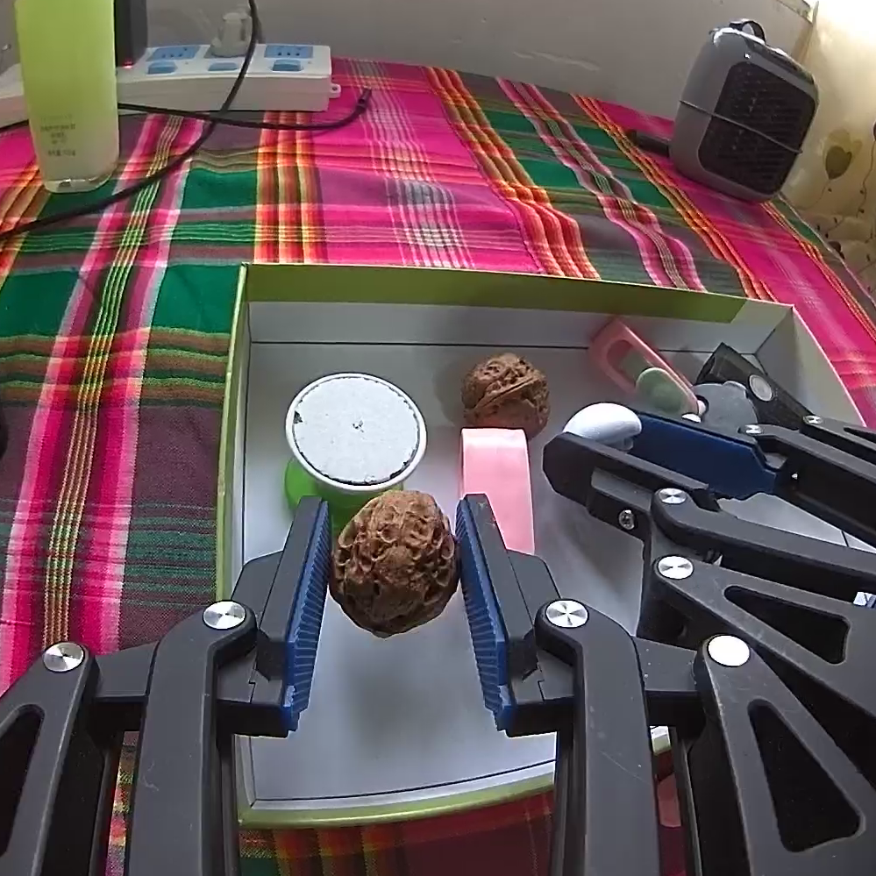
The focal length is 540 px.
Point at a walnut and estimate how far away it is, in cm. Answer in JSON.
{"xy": [394, 575], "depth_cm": 9.8}
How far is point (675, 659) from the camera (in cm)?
6.7
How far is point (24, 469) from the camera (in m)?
0.138
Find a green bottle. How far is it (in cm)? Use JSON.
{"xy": [67, 5], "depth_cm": 16.2}
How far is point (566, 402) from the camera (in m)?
0.187
